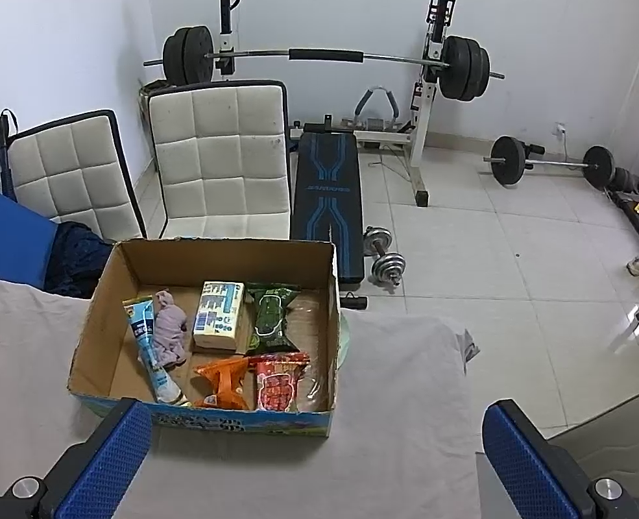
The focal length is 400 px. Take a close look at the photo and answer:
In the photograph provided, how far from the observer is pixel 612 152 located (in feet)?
6.812

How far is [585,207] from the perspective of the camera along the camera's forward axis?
77.82 inches

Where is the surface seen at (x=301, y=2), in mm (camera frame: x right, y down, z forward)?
(-84, -1254, 1655)

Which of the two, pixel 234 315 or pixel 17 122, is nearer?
pixel 234 315

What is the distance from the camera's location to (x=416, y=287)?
1.536 metres

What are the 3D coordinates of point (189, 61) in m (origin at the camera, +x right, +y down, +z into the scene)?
(-0.547, -0.849, 1.492)

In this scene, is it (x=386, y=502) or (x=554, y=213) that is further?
(x=554, y=213)

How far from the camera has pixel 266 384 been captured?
481 mm

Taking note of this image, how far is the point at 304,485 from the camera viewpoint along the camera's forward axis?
423 mm

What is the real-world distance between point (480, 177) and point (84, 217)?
6.329 ft

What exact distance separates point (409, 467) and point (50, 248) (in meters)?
1.036

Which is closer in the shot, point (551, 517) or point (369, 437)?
point (551, 517)

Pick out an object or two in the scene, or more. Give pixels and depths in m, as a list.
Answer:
- barbell rack (318, 56): 1.561 m
- lilac cloth (170, 331): 0.518 m
- box (104, 314): 0.494 m

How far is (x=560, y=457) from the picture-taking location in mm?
75

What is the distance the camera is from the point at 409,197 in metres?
1.912

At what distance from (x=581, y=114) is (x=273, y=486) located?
2.554 m

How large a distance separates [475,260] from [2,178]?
5.823 ft

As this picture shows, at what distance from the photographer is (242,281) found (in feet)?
1.977
